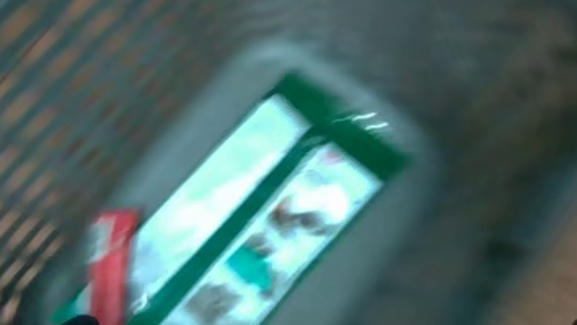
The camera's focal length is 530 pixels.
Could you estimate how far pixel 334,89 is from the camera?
482 mm
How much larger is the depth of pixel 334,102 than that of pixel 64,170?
83 mm
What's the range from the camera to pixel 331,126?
473 mm
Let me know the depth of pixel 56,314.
452 mm
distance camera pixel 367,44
421 mm
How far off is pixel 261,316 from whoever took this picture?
433 mm
